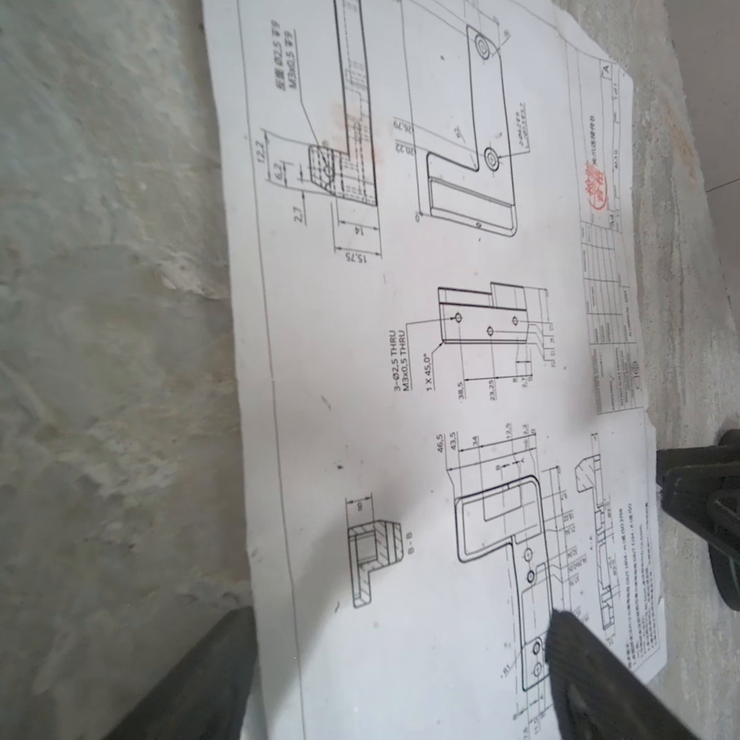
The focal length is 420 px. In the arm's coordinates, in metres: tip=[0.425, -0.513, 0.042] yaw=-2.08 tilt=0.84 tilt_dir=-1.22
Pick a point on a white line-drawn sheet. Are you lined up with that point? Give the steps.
White line-drawn sheet: pixel (425, 118)
Going straight down, the gripper lands at: (347, 599)
Gap right in the picture: about 0.023 m
Gap up in the picture: about 0.139 m
Picture right, in the arm's axes = (cos(yaw), sin(yaw)) = (cos(-2.08), sin(-2.08)) = (-0.487, -0.873)
Picture up, in the arm's axes = (-sin(yaw), cos(yaw)) = (0.873, -0.487)
Move = gap right * picture right + gap up * picture up = 0.023 * (-0.487, -0.873) + 0.139 * (0.873, -0.487) = (0.110, -0.088) m
Goal = tip + move = (0.425, -0.513) + (0.110, -0.088) = (0.535, -0.601) m
Distance to move = sqrt(0.110^2 + (-0.088)^2) = 0.141 m
Lined up (within 0.02 m)? 0.141 >= 0.02, so no
